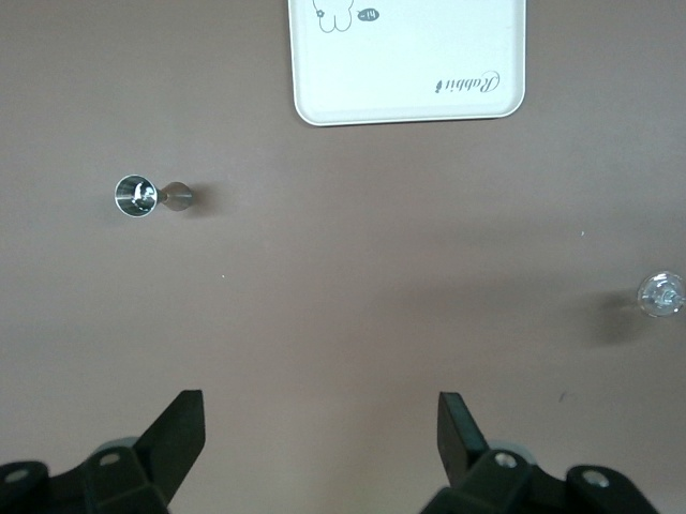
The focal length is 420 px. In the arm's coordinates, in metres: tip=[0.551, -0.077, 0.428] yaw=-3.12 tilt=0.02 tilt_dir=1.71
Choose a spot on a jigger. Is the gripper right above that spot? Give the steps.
Jigger: pixel (136, 197)
Where the gripper would land: (338, 272)
Offset right in the image ≈ -0.227 m
Offset up in the image ≈ 0.106 m
Image right, in the arm's axes = (cos(yaw), sin(yaw)) = (cos(-3.12), sin(-3.12)) = (-1.000, -0.022)
Image up, in the arm's axes = (-sin(yaw), cos(yaw)) = (0.022, -1.000)
Move = offset right · image right + offset up · image up = -0.227 · (-1.000, -0.022) + 0.106 · (0.022, -1.000) = (0.229, -0.101) m
Target = tip + move = (0.551, -0.077) + (0.229, -0.101) = (0.780, -0.178) m
Length of the move = √(0.229² + (-0.101)²) = 0.250 m
Lined up (within 0.02 m)? 0.250 ≥ 0.02, so no
